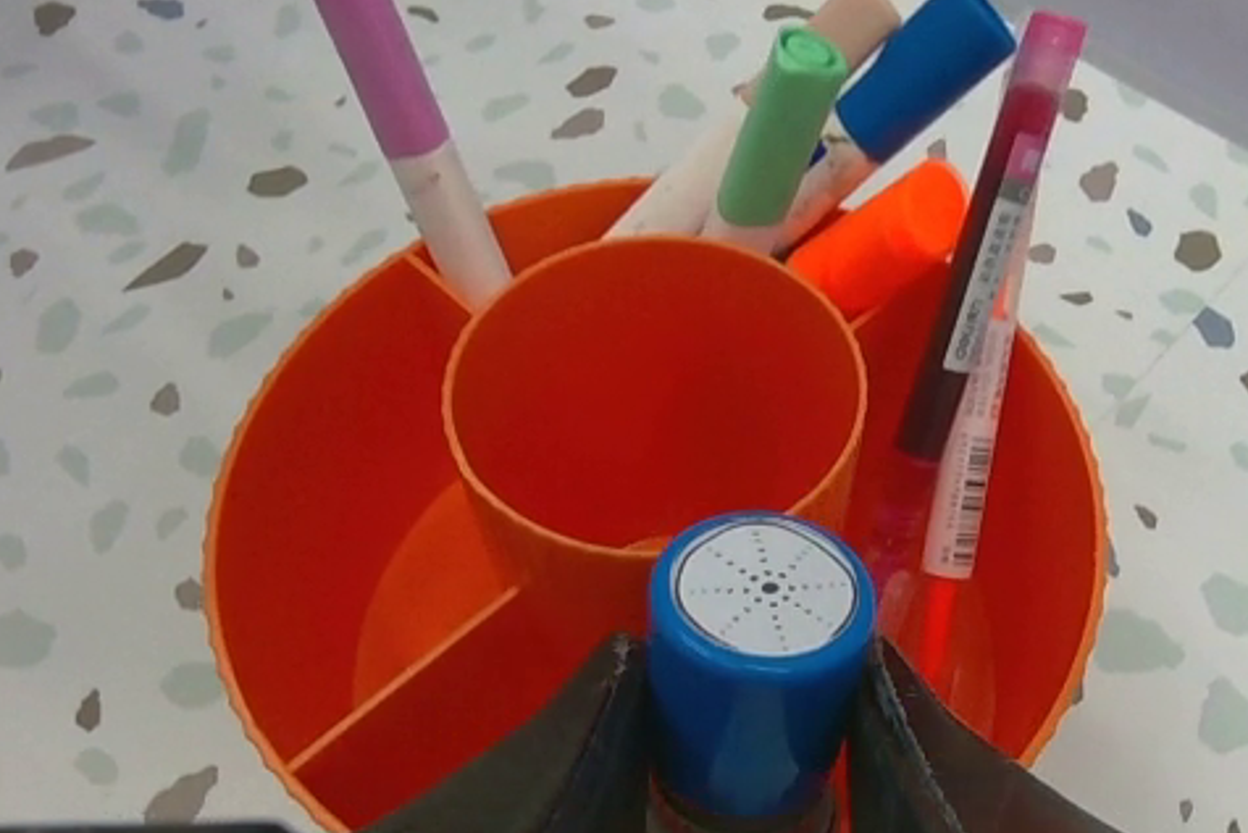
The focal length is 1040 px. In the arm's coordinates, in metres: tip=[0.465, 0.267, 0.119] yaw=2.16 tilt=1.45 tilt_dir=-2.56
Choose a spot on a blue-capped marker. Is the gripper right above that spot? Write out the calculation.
Blue-capped marker: pixel (763, 639)
Spot straight below the gripper: (746, 660)
Error right in the picture: about 0.001 m
Error up in the picture: about -0.014 m (measured parallel to the ground, though from here the point appears above the landing spot)
Picture right, in the arm's axes = (cos(yaw), sin(yaw)) = (cos(2.16), sin(2.16)) = (-0.556, 0.831)
Picture up, in the arm's axes = (-sin(yaw), cos(yaw)) = (-0.831, -0.556)
Move = error right * picture right + error up * picture up = 0.001 * (-0.556, 0.831) + (-0.014) * (-0.831, -0.556) = (0.011, 0.009) m
Target = tip + move = (0.465, 0.267) + (0.011, 0.009) = (0.476, 0.276) m
Distance to move = sqrt(0.011^2 + 0.009^2) = 0.014 m
Lined up (within 0.02 m)? 0.014 < 0.02, so yes
